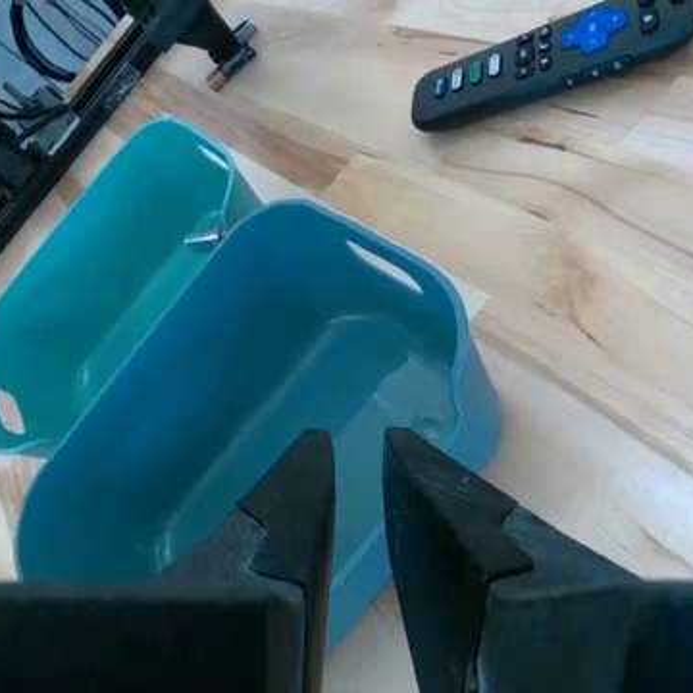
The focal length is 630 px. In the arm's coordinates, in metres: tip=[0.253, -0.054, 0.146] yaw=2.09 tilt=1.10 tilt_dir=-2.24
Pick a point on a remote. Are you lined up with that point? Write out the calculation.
Remote: pixel (624, 31)
Going straight down, the gripper lands at: (591, 618)
Offset right in the image ≈ 0.085 m
Offset up in the image ≈ 0.240 m
Image right, in the arm's axes = (cos(yaw), sin(yaw)) = (cos(2.09), sin(2.09)) = (-0.496, 0.868)
Image up, in the arm's axes = (-sin(yaw), cos(yaw)) = (-0.868, -0.496)
Move = offset right × image right + offset up × image up = 0.085 × (-0.496, 0.868) + 0.240 × (-0.868, -0.496) = (-0.250, -0.045) m
New position = tip + move = (0.253, -0.054) + (-0.250, -0.045) = (0.003, -0.099) m
Distance to move = √((-0.250)² + (-0.045)²) = 0.254 m
Lined up (within 0.02 m)? 0.254 ≥ 0.02, so no
